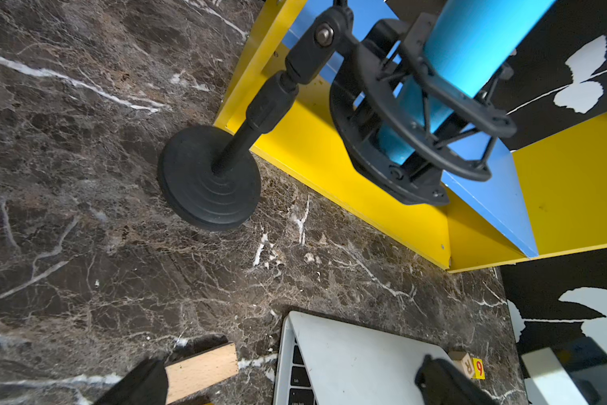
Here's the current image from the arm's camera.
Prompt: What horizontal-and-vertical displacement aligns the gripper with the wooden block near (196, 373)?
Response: 3.1 inches left / 4.6 inches down

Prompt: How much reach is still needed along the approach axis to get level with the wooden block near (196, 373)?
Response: about 3.2 inches

